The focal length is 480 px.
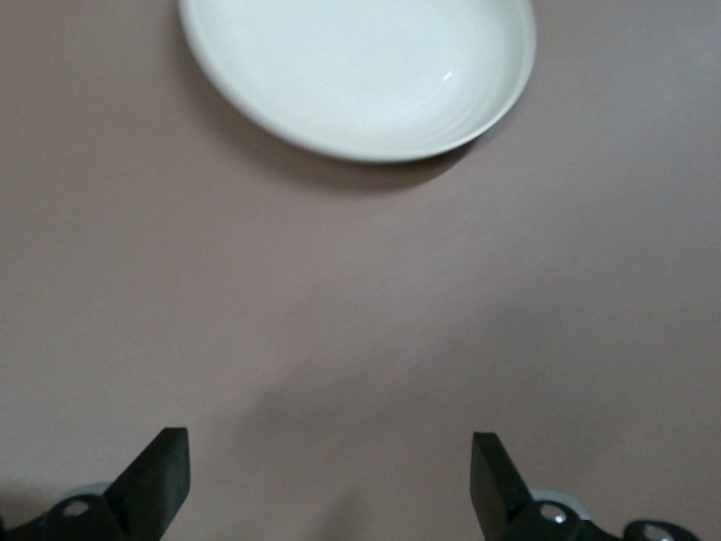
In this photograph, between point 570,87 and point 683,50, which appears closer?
point 570,87

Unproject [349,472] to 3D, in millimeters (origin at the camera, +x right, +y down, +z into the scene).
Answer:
(-5, 95, 223)

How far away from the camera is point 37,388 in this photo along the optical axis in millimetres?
209

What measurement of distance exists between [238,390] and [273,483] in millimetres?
45

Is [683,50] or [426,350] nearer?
[426,350]

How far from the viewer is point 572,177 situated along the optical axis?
298mm

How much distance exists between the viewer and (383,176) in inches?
10.71

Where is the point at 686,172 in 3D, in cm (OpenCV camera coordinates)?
(21.8, -6.5, 31.7)

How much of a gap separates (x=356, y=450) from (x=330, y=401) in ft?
0.084

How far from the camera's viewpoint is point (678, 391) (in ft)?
0.883

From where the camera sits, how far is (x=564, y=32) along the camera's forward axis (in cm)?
33.3

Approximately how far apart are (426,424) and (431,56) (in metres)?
0.220

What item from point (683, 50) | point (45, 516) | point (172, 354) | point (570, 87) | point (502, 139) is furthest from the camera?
point (683, 50)

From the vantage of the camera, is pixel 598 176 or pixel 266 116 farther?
pixel 598 176

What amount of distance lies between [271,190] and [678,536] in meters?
0.219

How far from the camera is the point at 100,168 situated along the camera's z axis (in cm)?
24.2

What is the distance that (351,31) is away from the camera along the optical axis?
11.59 inches

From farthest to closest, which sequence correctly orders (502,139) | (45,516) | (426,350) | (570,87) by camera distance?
(570,87)
(502,139)
(426,350)
(45,516)

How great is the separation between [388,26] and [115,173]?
0.185 meters

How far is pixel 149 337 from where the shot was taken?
22.3cm

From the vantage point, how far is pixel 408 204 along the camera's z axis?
0.270m

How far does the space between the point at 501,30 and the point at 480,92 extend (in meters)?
0.045

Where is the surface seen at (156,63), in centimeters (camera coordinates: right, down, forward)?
(-11.3, -11.4, 26.5)
